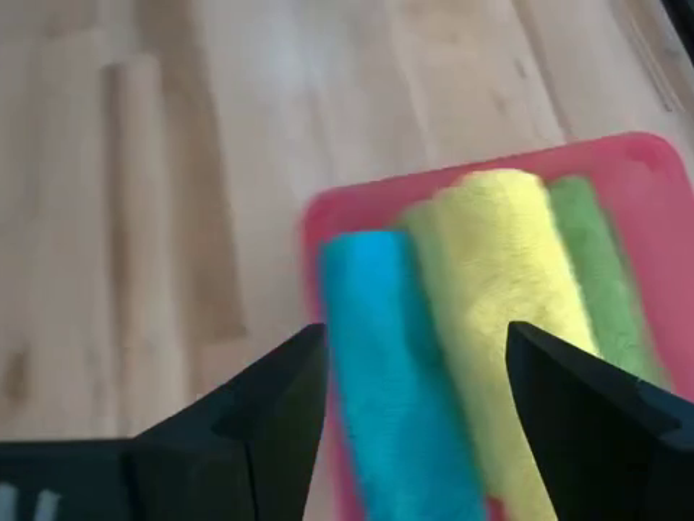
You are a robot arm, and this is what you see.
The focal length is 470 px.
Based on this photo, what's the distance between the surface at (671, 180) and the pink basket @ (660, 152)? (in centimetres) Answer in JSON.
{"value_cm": 1.9}

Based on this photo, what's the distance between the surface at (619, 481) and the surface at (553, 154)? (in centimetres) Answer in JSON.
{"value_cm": 25.2}

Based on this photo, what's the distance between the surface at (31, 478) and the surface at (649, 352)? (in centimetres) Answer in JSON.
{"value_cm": 25.4}

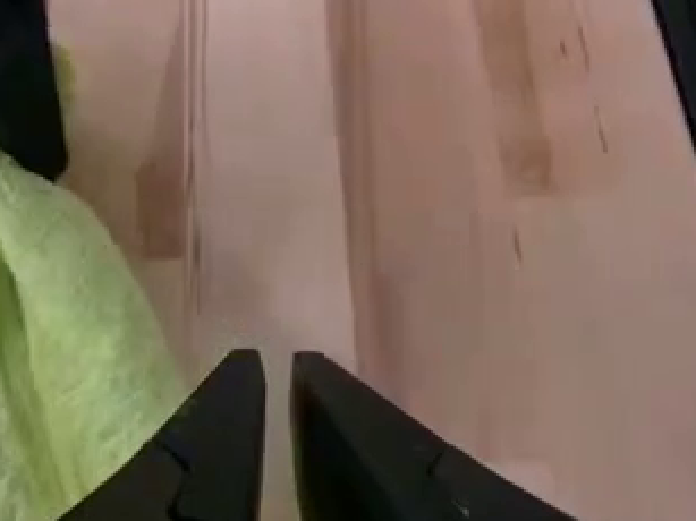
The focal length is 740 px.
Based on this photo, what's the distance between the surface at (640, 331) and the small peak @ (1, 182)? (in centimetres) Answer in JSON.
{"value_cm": 15.8}

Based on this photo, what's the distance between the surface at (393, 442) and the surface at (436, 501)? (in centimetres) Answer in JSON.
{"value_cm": 1.2}

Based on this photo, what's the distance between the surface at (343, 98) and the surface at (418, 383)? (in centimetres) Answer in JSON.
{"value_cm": 8.2}

